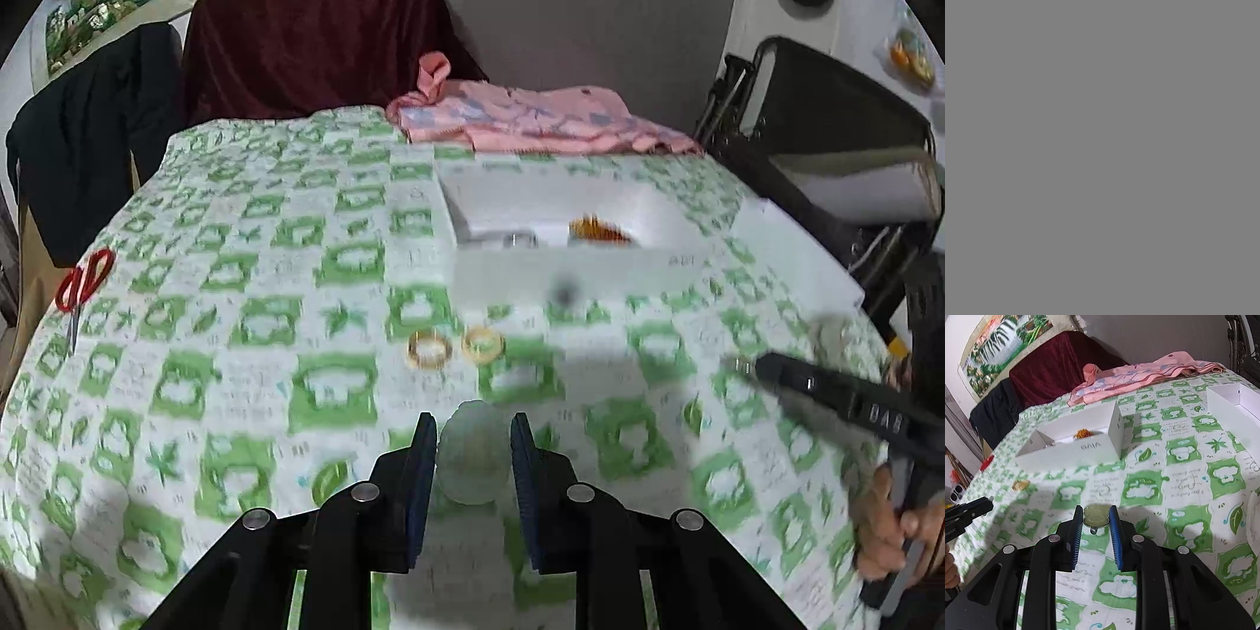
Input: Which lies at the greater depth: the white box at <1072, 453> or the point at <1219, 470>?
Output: white box at <1072, 453>
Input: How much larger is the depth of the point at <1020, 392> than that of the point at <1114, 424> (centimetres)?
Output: 43.6
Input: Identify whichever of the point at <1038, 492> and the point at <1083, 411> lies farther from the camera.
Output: point at <1083, 411>
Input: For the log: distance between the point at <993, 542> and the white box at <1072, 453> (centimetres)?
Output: 19.7
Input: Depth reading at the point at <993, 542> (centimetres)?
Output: 17.5
